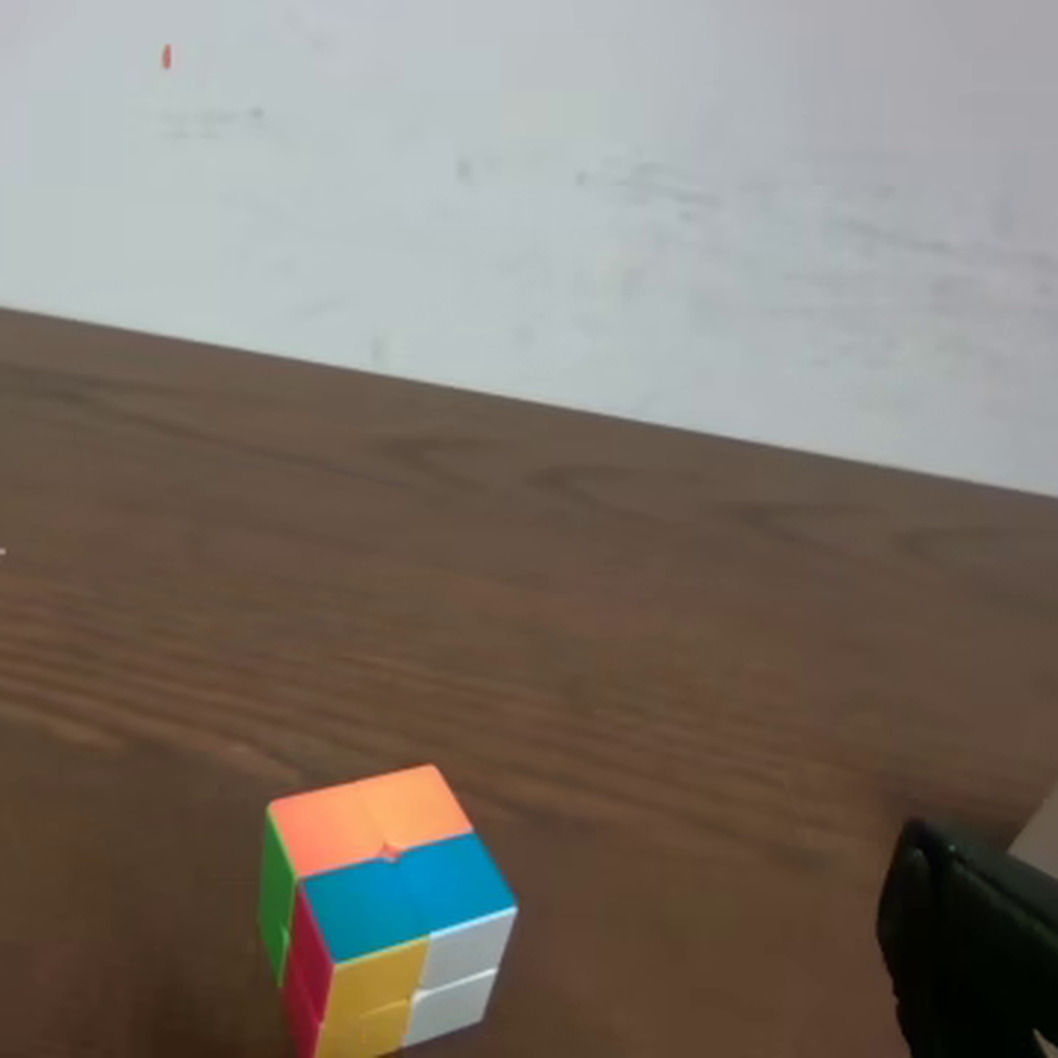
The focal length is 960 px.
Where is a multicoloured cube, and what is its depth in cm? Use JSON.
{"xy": [390, 909], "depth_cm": 22.4}
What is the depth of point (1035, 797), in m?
0.371
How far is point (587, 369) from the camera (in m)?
0.596
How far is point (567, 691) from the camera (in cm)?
38.0
